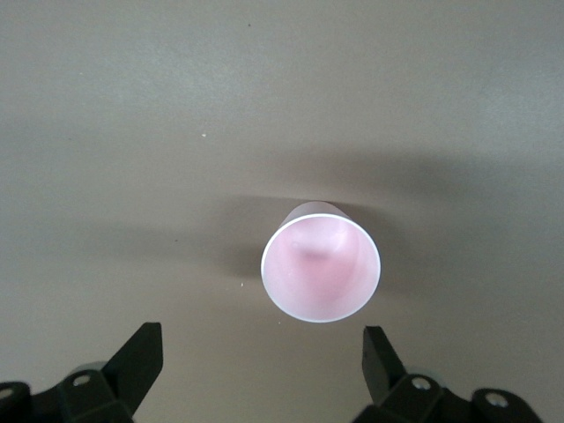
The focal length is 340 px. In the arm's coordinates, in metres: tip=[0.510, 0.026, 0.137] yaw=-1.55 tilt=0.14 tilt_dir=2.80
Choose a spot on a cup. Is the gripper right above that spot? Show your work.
Cup: at (320, 266)
Where the gripper would land: (274, 284)
Offset right in the picture ~ 0.035 m
Offset up in the picture ~ -0.014 m (as if seen from straight overhead; perspective puts the point's pixel above the landing spot)
Picture right, in the arm's axes = (cos(yaw), sin(yaw)) = (cos(-1.55), sin(-1.55)) = (0.021, -1.000)
Picture up, in the arm's axes = (-sin(yaw), cos(yaw)) = (1.000, 0.021)
Move = offset right * picture right + offset up * picture up = 0.035 * (0.021, -1.000) + (-0.014) * (1.000, 0.021) = (-0.013, -0.035) m
Goal = tip + move = (0.510, 0.026) + (-0.013, -0.035) = (0.497, -0.009) m
Length of the move = sqrt((-0.013)**2 + (-0.035)**2) = 0.037 m
Lined up (within 0.02 m)? 0.037 >= 0.02, so no
